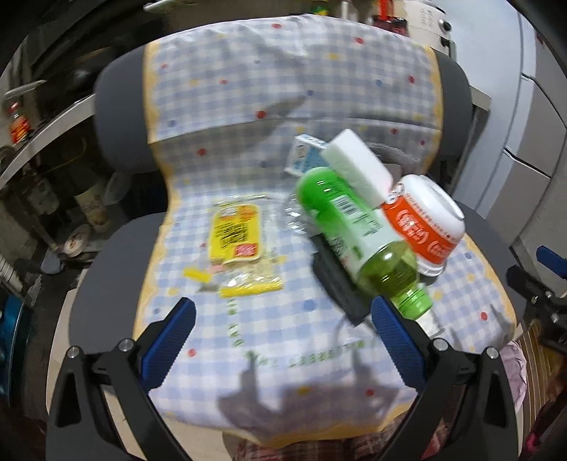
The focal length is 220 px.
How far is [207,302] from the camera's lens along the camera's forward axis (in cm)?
25.6

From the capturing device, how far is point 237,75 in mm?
283

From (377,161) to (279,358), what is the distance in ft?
0.933

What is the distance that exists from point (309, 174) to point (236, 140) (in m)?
0.172

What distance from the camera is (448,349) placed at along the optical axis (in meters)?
0.057

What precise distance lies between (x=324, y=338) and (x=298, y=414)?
8.9 cm

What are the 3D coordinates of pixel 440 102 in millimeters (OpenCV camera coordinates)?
(333, -289, 303)

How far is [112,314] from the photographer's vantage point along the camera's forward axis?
0.235m

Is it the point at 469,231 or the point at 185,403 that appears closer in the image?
the point at 185,403

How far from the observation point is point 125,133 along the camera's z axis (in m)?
0.302

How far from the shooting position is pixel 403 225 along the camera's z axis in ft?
0.754

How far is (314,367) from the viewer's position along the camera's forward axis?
19.7 centimetres

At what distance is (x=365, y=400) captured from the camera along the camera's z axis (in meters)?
0.173

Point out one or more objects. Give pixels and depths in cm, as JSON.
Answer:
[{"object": "bowl", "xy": [425, 220], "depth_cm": 20.9}, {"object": "blue-white checked cloth", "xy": [248, 89], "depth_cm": 29.6}]

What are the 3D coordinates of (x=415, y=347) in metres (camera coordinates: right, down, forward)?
(0.051, 0.042, 0.066)

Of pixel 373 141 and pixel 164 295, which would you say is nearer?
pixel 164 295

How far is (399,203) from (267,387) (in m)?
0.256

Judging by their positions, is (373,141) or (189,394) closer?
(189,394)
